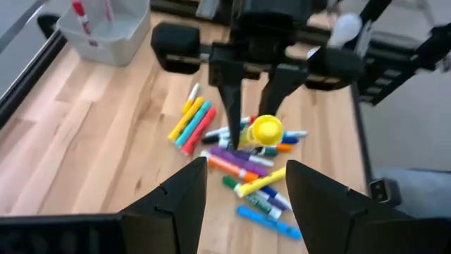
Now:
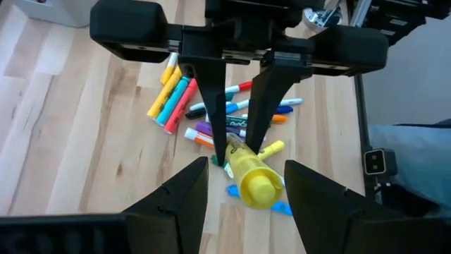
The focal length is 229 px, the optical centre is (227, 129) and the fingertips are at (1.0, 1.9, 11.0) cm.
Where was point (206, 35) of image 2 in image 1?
[230, 48]
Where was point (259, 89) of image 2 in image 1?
[266, 94]
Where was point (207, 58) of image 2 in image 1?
[230, 62]
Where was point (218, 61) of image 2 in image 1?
[238, 65]
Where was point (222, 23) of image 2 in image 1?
[241, 42]
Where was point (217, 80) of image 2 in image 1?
[236, 81]
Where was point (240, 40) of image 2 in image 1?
[253, 50]
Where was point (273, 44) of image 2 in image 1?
[277, 58]
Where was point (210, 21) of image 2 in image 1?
[233, 40]
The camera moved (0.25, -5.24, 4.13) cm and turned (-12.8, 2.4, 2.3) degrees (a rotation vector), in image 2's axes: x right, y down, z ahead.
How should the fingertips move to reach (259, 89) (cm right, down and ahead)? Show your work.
In image 1: (266, 94)
Lens distortion: small
With the camera's turn undone = (266, 94) rotated by (12.8, -2.4, -2.3) degrees = (256, 38)
Shift in y = 38 - 89 = -51 px
Pixels from centre = 38 - 129 = -91 px
Depth = (focal length * move down - pixels from centre * move ahead) / shift = (229 * (-5.24) - (-91) * 4.13) / (-51) = (-1199.96 - (-375.83)) / (-51) = -824.13 / (-51) = 16.2 cm
Right of the camera = (x - centre x) * depth / focal length = (259 - 227) * 16.2 / 229 = 2.3 cm
Down from the camera = (y - centre y) * depth / focal length = (89 - 129) * 16.2 / 229 = -2.8 cm
Offset = (right, down, depth) - fingertips = (2.3, -2.8, 16.2) - (1.0, 1.9, 11.0) = (1.3, -4.7, 5.2) cm
If I closed now, would that point be between the fingertips? no
